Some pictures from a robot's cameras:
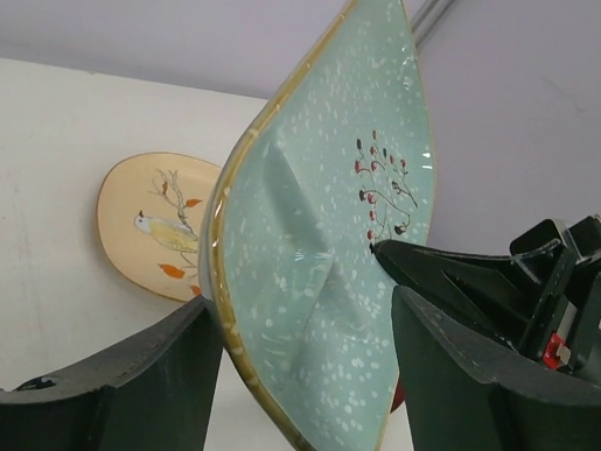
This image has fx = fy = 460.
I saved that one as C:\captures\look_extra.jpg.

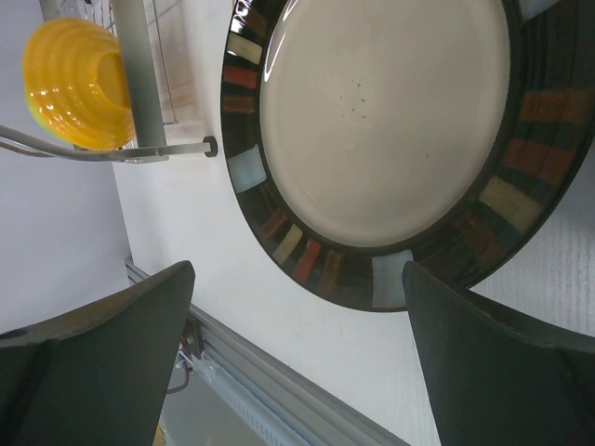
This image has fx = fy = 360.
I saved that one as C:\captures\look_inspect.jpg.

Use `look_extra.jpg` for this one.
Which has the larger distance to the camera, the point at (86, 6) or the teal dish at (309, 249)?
The point at (86, 6)
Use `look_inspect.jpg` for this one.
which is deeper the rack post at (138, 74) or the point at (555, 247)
The rack post at (138, 74)
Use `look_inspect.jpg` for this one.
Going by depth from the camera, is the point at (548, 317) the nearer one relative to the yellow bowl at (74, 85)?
Yep
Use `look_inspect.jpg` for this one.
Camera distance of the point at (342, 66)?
Approx. 20.2 centimeters
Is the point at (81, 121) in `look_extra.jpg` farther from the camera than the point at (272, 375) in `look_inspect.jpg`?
Yep
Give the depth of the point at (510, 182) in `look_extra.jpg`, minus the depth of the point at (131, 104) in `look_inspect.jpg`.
30.0 centimeters
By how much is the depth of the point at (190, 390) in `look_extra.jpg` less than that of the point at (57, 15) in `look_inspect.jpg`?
49.3 centimeters
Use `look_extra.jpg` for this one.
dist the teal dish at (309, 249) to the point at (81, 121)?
Approx. 48.1 centimeters
